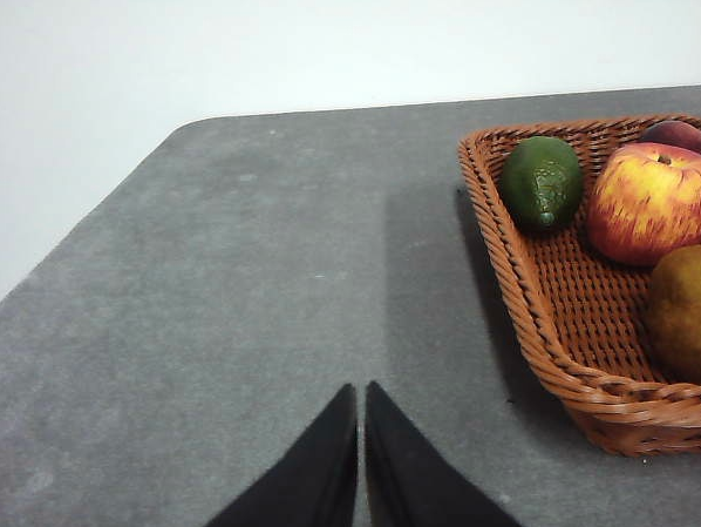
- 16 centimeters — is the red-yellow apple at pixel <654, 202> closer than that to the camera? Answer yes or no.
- No.
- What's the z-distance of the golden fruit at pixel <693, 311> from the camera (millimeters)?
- About 232 millimeters.
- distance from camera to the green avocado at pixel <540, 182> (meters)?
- About 0.35 meters.
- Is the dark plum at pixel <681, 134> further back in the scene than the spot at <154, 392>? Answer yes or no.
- Yes.
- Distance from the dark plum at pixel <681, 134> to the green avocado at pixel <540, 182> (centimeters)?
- About 10 centimeters.
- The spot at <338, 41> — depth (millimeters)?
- About 665 millimeters.
